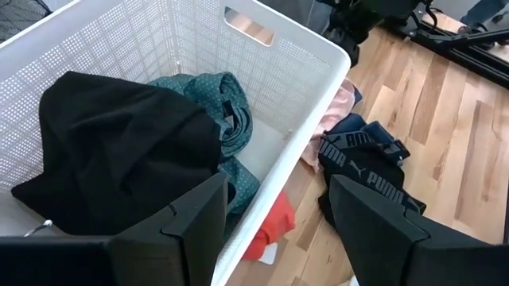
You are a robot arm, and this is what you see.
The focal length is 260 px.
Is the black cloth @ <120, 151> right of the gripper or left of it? left
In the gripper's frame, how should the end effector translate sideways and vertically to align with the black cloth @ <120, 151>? left 145mm, down 37mm
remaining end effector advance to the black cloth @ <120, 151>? 140mm
